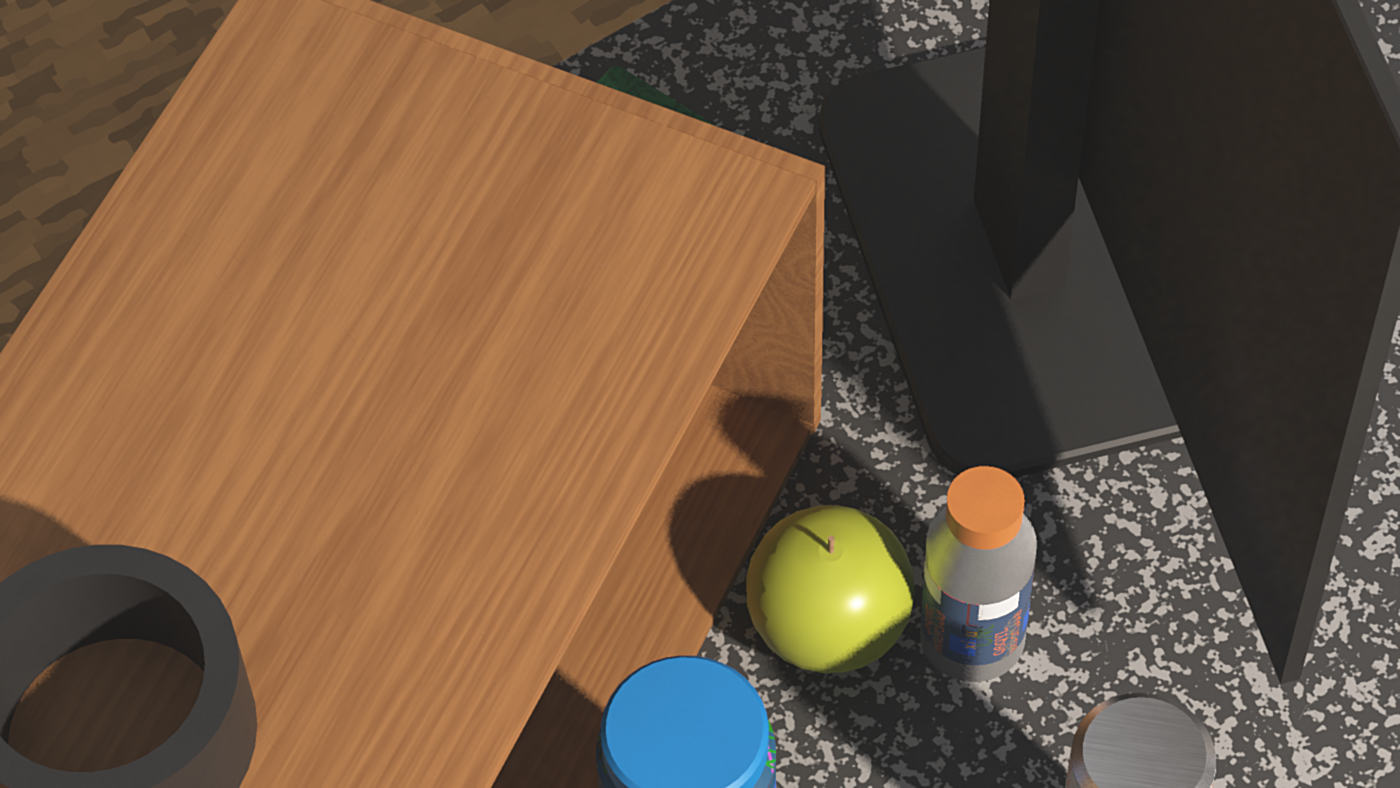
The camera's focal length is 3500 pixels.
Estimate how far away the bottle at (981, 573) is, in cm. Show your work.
Real size ≈ 4.3 cm
Endpoints: (924, 568), (1032, 579)
Size in pixels = √((1032 - 924)² + (579 - 568)²) = 109 px
Distance = focal length × real size / size in pixels = 3500 × 4.3 / 109 = 138.1 cm
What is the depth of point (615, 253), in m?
1.334
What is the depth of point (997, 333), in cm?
152.2
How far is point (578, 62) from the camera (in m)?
1.618
